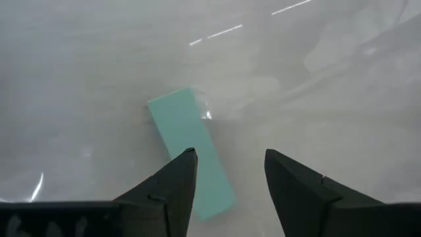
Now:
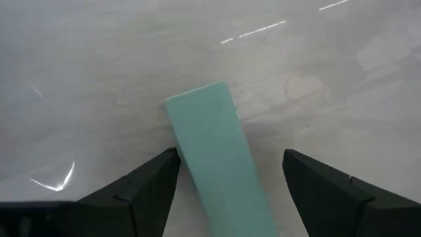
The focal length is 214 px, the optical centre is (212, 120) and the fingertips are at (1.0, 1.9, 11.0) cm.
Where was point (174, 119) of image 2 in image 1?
[157, 118]
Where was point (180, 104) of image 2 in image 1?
[160, 105]
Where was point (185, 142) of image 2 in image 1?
[166, 134]
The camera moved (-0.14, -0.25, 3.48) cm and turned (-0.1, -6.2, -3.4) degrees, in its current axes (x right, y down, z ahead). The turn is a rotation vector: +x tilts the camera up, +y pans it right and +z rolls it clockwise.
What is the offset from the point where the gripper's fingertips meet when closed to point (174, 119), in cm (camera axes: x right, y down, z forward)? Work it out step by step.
Same point in image 1: (157, 118)
Lens distortion: small
With the camera's turn undone = (157, 118) rotated by (0.1, 6.2, 3.4) degrees = (181, 115)
Disparity in x = 181 - 174 = 7 px, too small to triangulate
Depth ~ 9.4 cm
Right of the camera = (x - centre x) * depth / focal length = (174 - 212) * 9.4 / 214 = -1.7 cm
Down from the camera = (y - centre y) * depth / focal length = (119 - 120) * 9.4 / 214 = 0.0 cm
From the fingertips = (right, down, depth) - fingertips = (-1.7, 0.0, 9.4) - (1.0, 1.9, 11.0) = (-2.7, -1.9, -1.6) cm
Between the fingers? no
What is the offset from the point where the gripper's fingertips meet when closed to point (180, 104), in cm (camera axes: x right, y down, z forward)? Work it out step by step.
Same point in image 1: (160, 105)
Lens distortion: small
With the camera's turn undone = (160, 105) rotated by (0.1, 6.2, 3.4) degrees = (185, 103)
Disparity in x = 185 - 180 = 5 px, too small to triangulate
Depth ~ 9.4 cm
Right of the camera = (x - centre x) * depth / focal length = (180 - 212) * 9.4 / 214 = -1.4 cm
Down from the camera = (y - centre y) * depth / focal length = (104 - 120) * 9.4 / 214 = -0.7 cm
From the fingertips = (right, down, depth) - fingertips = (-1.4, -0.7, 9.4) - (1.0, 1.9, 11.0) = (-2.4, -2.6, -1.6) cm
Between the fingers? no
